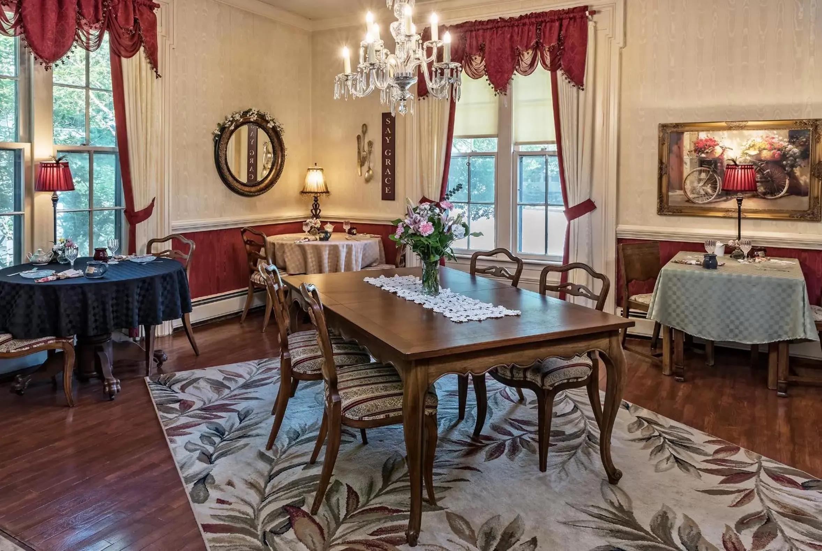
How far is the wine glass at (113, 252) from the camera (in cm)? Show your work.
Endpoints: (113, 238), (113, 263)
True size ≈ 18.0 cm
Size in the image = 263 - 238 = 25 px
Focal length ≈ 640 px
Distance = focal length * true size / size in the image = 640 * 18.0 / 25 = 460.8 cm
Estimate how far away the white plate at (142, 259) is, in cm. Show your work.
Endpoints: (128, 259), (156, 257)
True size ≈ 21.0 cm
Size in the image = sqrt((156 - 128)^2 + (259 - 257)^2) = 28 px
Distance = focal length * true size / size in the image = 640 * 21.0 / 28 = 480.0 cm
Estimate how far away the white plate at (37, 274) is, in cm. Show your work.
Endpoints: (20, 275), (54, 271)
True size ≈ 21.7 cm
Size in the image = sqrt((54 - 20)^2 + (275 - 271)^2) = 34 px
Distance = focal length * true size / size in the image = 640 * 21.7 / 34 = 408.5 cm
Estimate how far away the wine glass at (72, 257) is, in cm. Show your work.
Endpoints: (71, 243), (73, 267)
True size ≈ 16.7 cm
Size in the image = sqrt((73 - 71)^2 + (267 - 243)^2) = 24 px
Distance = focal length * true size / size in the image = 640 * 16.7 / 24 = 445.3 cm
